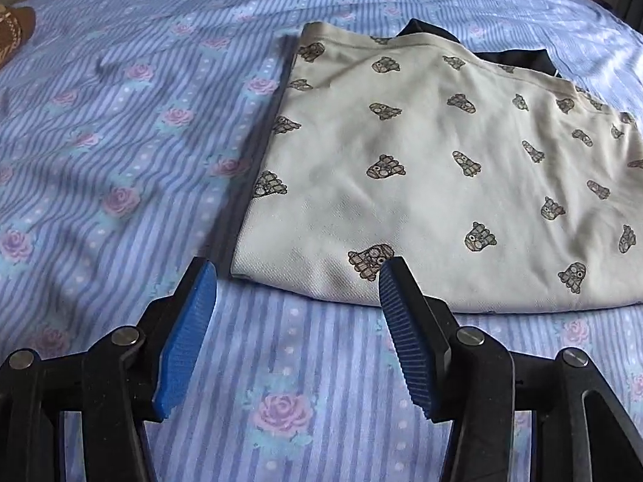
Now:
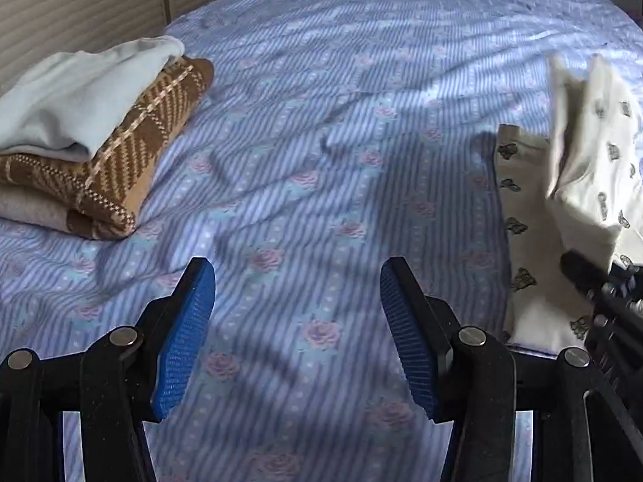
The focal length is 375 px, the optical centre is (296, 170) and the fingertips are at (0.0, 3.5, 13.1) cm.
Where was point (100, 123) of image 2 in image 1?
out of view
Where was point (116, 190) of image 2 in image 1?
out of view
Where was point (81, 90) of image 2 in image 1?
out of view
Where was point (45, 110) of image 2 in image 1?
out of view
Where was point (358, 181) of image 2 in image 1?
[116, 95]
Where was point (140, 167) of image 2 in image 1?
out of view
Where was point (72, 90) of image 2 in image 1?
out of view
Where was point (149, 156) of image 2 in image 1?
out of view
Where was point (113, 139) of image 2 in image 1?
out of view
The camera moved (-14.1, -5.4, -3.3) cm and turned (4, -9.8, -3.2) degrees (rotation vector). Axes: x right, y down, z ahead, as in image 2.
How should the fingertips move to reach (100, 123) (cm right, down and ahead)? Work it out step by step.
Match in image 1: out of view, so can't triangulate
Estimated depth ≈ 25.3 cm
Right of the camera ≈ -14.8 cm
Down from the camera ≈ -3.5 cm
Offset = (right, down, depth) − fingertips = (-14.8, -3.5, 25.3) − (0.0, 3.5, 13.1) = (-14.8, -7.0, 12.2) cm
Between the fingers? no
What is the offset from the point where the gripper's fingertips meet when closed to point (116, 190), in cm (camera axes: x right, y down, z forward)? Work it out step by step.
Match in image 1: out of view, so can't triangulate
Estimated depth ≈ 26.7 cm
Right of the camera ≈ -14.0 cm
Down from the camera ≈ 1.6 cm
Offset = (right, down, depth) − fingertips = (-14.0, 1.6, 26.7) − (0.0, 3.5, 13.1) = (-14.0, -1.9, 13.6) cm
Between the fingers? no
